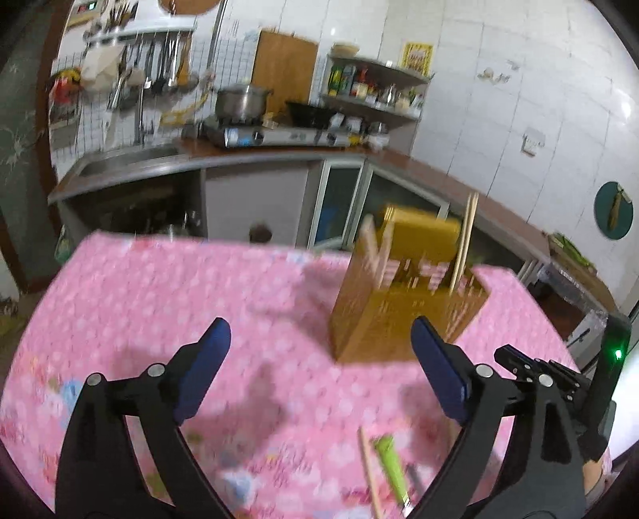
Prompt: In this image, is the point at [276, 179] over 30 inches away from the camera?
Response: yes

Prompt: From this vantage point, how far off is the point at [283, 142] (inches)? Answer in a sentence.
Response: The camera is separated from the point at [283, 142] by 40.0 inches.

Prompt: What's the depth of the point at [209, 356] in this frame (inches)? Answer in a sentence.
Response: The point at [209, 356] is at a depth of 3.6 inches.

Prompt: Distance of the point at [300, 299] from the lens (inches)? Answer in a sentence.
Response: The point at [300, 299] is at a depth of 13.5 inches.

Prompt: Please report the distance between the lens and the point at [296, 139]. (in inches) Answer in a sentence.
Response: The distance from the camera to the point at [296, 139] comes out to 41.4 inches.

